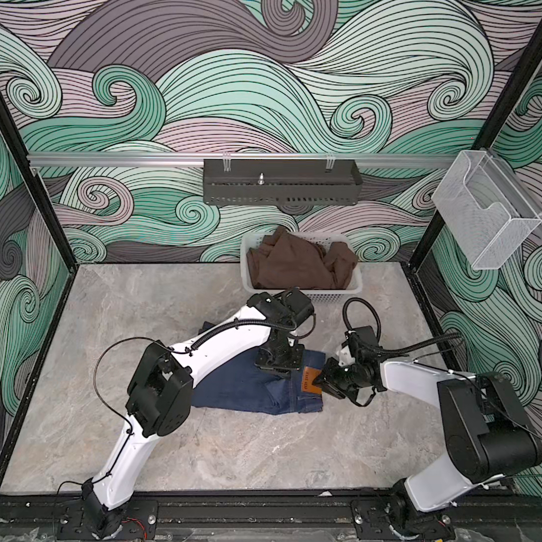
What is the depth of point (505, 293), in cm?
89.3
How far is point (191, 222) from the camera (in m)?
1.170
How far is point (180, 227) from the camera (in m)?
1.184
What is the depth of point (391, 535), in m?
0.726
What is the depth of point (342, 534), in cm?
73.1
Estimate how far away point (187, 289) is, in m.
1.177
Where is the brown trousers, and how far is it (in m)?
(283, 259), 1.135 m
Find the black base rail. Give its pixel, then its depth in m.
(161, 517), 0.755 m
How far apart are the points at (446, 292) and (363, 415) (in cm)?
51.2
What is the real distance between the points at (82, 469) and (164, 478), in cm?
19.3
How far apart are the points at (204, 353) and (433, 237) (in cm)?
98.3
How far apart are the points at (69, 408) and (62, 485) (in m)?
0.219
